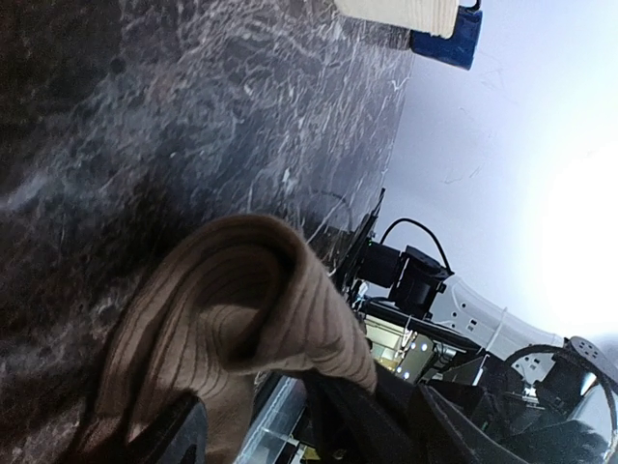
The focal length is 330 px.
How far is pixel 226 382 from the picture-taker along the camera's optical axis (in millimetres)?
100

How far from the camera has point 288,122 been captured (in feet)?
0.426

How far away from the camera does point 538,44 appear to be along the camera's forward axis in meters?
0.438

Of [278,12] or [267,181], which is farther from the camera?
[267,181]

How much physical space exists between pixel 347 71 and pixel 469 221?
0.564 metres

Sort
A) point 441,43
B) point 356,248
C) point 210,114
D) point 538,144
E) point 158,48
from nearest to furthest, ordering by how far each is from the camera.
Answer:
point 158,48, point 210,114, point 441,43, point 356,248, point 538,144

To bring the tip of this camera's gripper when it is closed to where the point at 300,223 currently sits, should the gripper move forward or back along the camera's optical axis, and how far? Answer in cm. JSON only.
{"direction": "forward", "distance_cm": 10.4}

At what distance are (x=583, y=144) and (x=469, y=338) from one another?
18.35 inches

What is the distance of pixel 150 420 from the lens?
3.13 inches

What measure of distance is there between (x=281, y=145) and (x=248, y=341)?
0.260 feet

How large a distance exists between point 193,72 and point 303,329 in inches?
2.88

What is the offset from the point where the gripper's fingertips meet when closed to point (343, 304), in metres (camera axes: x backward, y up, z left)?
(-0.015, 0.029, -0.012)

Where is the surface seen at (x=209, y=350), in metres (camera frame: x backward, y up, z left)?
(-0.094, -0.035, 0.028)

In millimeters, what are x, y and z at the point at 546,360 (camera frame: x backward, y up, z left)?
(-314, -157, -305)

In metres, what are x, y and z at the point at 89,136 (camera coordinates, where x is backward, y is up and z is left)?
(-0.051, 0.018, 0.039)

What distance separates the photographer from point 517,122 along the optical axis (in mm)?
518

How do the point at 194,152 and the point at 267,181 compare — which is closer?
the point at 194,152

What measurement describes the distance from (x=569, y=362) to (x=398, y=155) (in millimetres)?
479

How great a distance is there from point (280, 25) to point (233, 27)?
0.027 m

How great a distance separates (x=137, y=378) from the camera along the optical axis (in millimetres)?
78

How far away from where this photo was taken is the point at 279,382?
0.304 metres

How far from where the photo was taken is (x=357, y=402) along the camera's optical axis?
0.113 meters

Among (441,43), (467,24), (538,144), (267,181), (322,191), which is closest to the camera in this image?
(267,181)

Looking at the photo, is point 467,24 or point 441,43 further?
point 441,43

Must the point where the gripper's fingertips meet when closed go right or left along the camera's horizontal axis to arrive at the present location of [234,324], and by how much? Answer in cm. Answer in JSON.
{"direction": "left", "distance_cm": 2.2}

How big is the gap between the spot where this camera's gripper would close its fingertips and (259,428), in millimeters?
235

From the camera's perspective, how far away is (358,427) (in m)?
0.111
